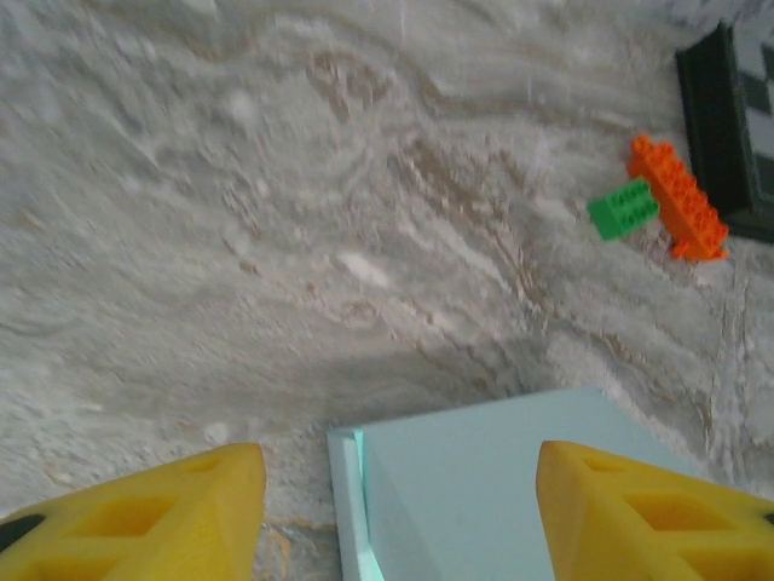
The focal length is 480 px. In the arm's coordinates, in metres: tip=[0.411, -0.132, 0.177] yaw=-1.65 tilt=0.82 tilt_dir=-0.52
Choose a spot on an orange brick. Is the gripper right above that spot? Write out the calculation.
Orange brick: at (677, 200)
Spot straight below the gripper: (266, 442)
Error right in the picture ≈ 0.301 m
Error up in the picture ≈ 0.178 m
Picture right, in the arm's axes = (cos(yaw), sin(yaw)) = (cos(-1.65), sin(-1.65)) = (-0.079, -0.997)
Picture up, in the arm's axes = (-sin(yaw), cos(yaw)) = (0.997, -0.079)
Move = error right × picture right + error up × picture up = 0.301 × (-0.079, -0.997) + 0.178 × (0.997, -0.079) = (0.154, -0.314) m
Goal = tip + move = (0.411, -0.132) + (0.154, -0.314) = (0.565, -0.446) m
Length of the move = √(0.154² + (-0.314)²) = 0.350 m
Lined up (within 0.02 m)? 0.350 ≥ 0.02, so no
